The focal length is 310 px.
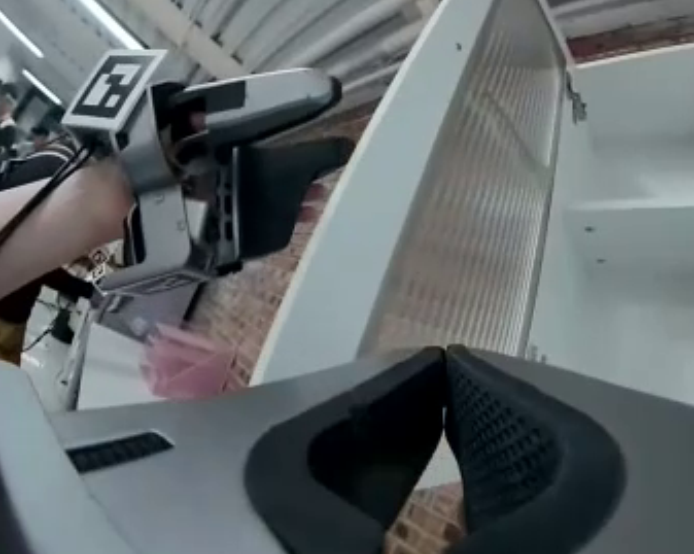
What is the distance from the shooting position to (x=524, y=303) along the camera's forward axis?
0.31m

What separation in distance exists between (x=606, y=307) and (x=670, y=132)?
433 millimetres

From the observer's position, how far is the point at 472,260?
24.6 cm

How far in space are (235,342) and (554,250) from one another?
169.0 centimetres

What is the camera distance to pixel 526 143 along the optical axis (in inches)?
11.32

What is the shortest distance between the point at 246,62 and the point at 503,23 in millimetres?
3122

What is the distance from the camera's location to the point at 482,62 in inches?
8.77

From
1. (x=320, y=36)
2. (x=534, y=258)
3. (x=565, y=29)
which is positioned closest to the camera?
(x=534, y=258)

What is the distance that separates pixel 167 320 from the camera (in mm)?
2349

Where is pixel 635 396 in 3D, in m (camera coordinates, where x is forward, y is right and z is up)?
(0.059, 0.069, -0.037)

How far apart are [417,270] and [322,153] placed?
11.2cm

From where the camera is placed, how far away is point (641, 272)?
42.5cm

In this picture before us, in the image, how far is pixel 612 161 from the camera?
511 millimetres

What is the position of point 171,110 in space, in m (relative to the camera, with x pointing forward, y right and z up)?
(0.180, -0.119, 0.098)

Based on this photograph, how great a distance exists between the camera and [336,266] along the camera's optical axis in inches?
6.66

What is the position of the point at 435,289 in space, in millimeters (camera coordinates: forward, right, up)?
(221, 62, -10)

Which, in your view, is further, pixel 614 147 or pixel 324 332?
pixel 614 147

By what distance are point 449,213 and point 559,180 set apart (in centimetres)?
28.3

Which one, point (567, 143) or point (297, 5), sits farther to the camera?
point (297, 5)

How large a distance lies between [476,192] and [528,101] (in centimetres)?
17.7

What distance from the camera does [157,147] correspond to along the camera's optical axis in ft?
0.56

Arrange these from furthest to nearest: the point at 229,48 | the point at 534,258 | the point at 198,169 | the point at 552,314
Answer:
the point at 229,48 → the point at 552,314 → the point at 534,258 → the point at 198,169
